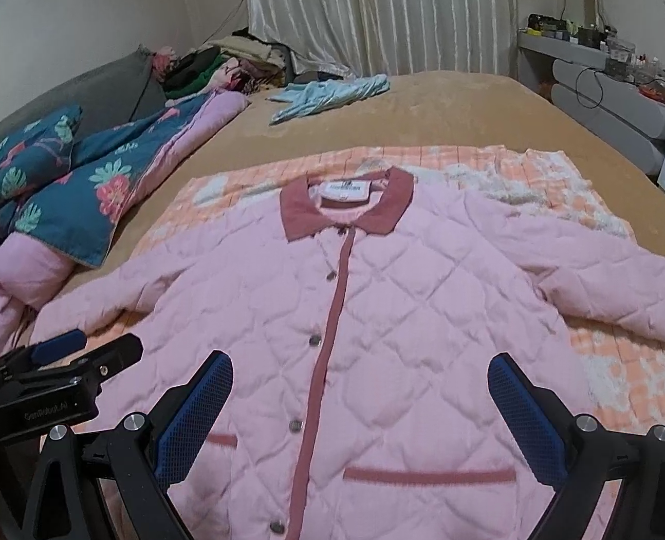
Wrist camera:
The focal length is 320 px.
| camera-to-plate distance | not visible |
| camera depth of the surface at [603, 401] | 8.1 in |
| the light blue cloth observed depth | 42.3 in |
